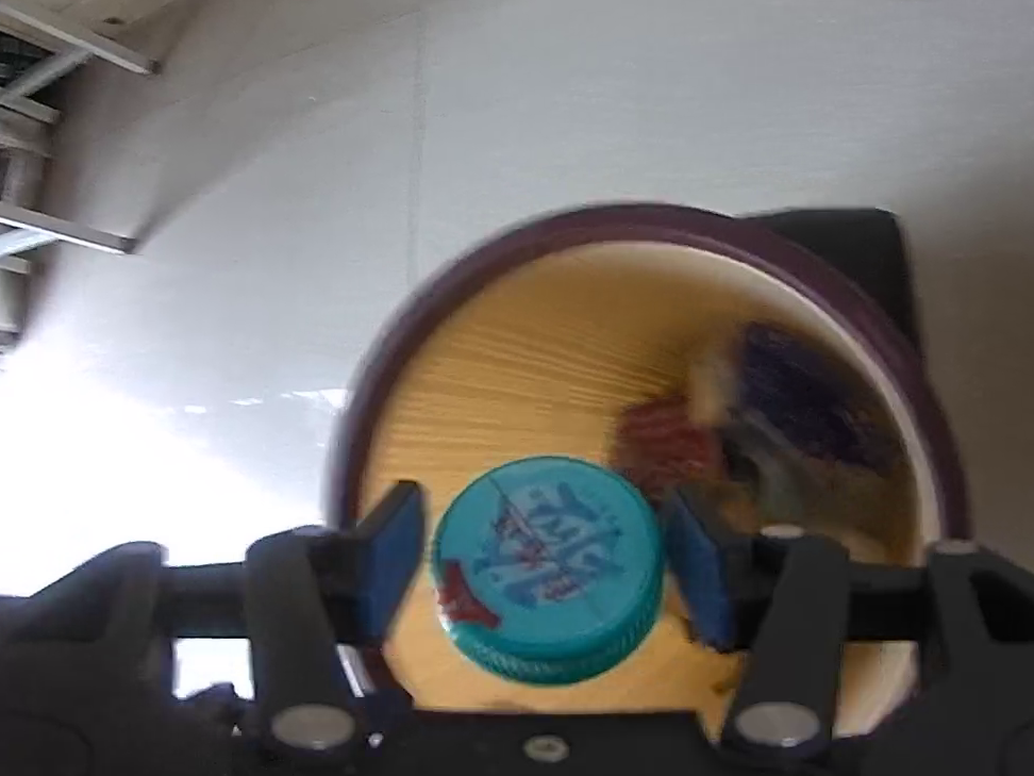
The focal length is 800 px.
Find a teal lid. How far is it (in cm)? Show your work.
Location: (549, 571)
Opposite edges: (433, 570), (662, 570)
Size in pixels = 662 - 433 = 229 px
Real size ~ 3.9 cm
Distance from the camera = focal length * real size / size in pixels = 800 * 3.9 / 229 = 13.6 cm
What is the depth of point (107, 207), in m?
1.268
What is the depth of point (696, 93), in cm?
80.3
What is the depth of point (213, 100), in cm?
116.4
